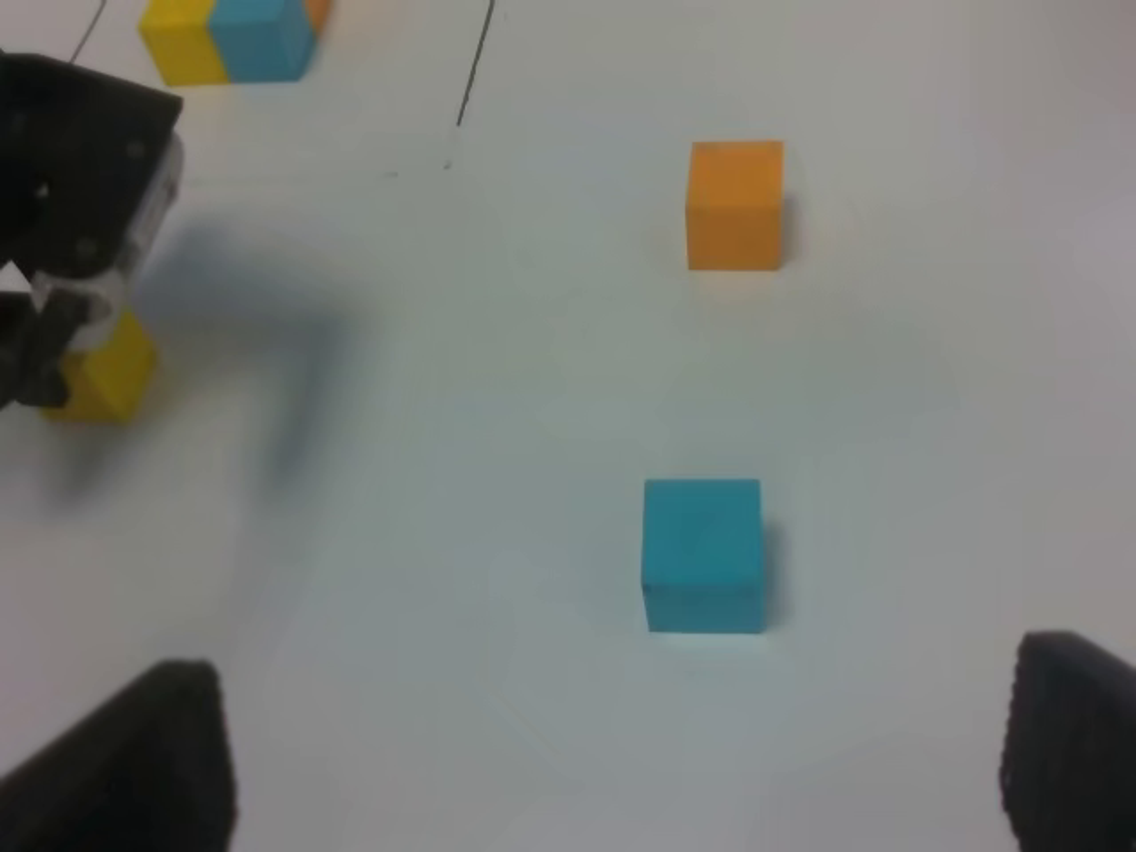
<question>Is the sky-blue cube seen at (703,551) more than 10 cm in width? Answer in JSON.</question>
<answer>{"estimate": false}</answer>
<question>Is the orange cube seen at (735,199) on the right-hand or left-hand side of the yellow block seen at (190,45) in this picture? Answer in JSON.</question>
<answer>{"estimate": "right"}</answer>
<question>quick one: in the image, would the orange cube seen at (735,199) go down or up to get to the sky-blue cube seen at (703,551)? Answer in JSON.</question>
<answer>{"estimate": "down"}</answer>
<question>Direction check: does moving the yellow block seen at (190,45) to the sky-blue cube seen at (703,551) mean going left or right in the image? Answer in JSON.</question>
<answer>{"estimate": "right"}</answer>
<question>Thinking about the yellow block seen at (190,45), would the sky-blue cube seen at (703,551) need to go farther away from the camera or closer to the camera to end up in the same spot? Answer in JSON.</question>
<answer>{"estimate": "farther"}</answer>
<question>The orange cube seen at (735,199) stays where it is. Does the yellow block seen at (190,45) need to move up or down in the image to get there? Answer in JSON.</question>
<answer>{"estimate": "down"}</answer>
